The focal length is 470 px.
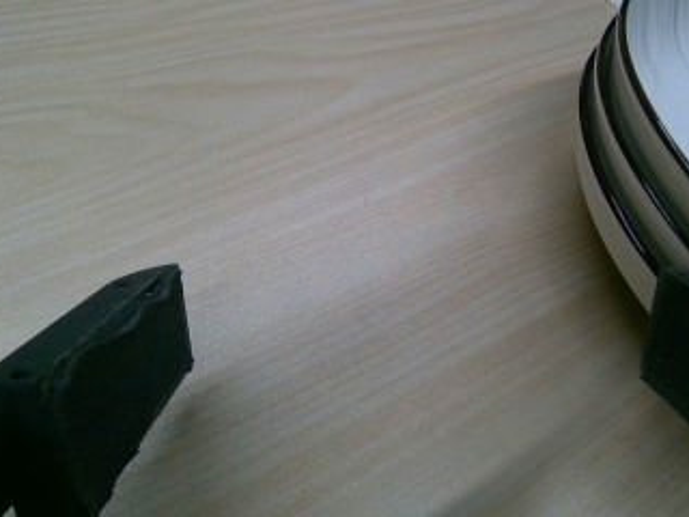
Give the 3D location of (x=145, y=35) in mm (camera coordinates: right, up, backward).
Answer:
(-72, 81, -172)

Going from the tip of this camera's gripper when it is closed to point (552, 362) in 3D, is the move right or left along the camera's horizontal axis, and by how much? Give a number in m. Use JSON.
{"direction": "right", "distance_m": 0.037}

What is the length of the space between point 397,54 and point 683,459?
0.526ft

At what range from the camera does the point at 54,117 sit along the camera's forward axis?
147 mm

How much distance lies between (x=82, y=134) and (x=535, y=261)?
13.9cm

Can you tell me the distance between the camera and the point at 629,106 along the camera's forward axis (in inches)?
3.94

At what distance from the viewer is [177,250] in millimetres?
124

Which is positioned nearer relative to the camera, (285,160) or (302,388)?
(302,388)

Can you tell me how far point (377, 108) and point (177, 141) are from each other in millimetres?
67

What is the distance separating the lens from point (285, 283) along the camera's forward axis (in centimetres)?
12.2

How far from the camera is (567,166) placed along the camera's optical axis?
0.157 m

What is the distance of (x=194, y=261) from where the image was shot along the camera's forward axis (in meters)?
0.123

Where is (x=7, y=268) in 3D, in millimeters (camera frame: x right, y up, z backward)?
(-82, -2, -118)

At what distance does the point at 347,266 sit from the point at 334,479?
0.053 m

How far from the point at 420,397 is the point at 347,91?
0.361 ft

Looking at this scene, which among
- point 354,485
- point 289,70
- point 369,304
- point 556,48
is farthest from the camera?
point 556,48

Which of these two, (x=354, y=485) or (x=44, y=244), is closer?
(x=354, y=485)

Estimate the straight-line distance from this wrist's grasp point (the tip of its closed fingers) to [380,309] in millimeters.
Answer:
12

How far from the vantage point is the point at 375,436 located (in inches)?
4.06

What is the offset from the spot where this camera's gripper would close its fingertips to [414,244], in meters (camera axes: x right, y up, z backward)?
(0.004, 0.012, -0.020)

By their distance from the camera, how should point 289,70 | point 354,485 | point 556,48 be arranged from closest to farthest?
point 354,485 → point 289,70 → point 556,48

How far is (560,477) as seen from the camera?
101 mm

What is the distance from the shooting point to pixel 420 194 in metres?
0.143

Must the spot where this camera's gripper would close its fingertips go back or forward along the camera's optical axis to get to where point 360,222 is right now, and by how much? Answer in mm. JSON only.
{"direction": "forward", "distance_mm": 22}

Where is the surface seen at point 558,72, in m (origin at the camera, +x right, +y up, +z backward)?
(0.089, 0.077, -0.188)

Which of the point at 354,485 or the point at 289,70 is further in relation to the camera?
the point at 289,70
